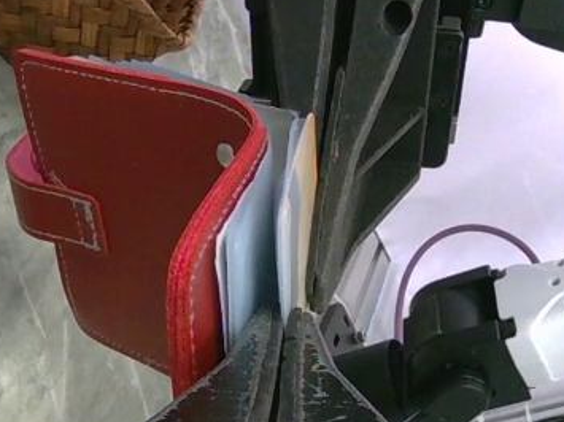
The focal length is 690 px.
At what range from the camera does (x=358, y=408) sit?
8.9 centimetres

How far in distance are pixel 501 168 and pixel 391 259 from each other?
0.520ft

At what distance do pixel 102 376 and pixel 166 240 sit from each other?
0.16m

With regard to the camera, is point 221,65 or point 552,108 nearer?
point 221,65

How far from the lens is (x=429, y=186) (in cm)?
71.2

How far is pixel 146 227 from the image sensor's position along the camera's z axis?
0.18 metres

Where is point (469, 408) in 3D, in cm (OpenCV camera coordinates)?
(11.6, 12.2, 41.2)

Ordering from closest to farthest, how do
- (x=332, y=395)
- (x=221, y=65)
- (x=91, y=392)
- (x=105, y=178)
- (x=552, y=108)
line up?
(x=332, y=395) → (x=105, y=178) → (x=91, y=392) → (x=221, y=65) → (x=552, y=108)

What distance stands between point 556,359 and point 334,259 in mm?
270

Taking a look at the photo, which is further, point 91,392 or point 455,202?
point 455,202

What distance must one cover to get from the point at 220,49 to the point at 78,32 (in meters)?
0.25

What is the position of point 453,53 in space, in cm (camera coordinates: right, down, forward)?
(5.4, -5.0, 21.6)

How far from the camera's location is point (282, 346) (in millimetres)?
115

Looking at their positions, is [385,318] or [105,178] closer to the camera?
[105,178]

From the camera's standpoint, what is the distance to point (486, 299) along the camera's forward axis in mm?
430

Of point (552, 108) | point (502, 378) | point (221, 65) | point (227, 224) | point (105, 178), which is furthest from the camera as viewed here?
point (552, 108)

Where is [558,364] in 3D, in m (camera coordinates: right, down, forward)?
(0.165, 0.091, 0.397)

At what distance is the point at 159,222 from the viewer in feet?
0.58

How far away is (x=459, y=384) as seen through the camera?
402 mm

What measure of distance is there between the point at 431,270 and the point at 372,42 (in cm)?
59.3

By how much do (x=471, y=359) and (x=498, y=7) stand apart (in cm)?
22.2

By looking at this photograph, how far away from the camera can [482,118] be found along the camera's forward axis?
0.67 m

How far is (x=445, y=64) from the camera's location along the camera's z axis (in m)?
0.22
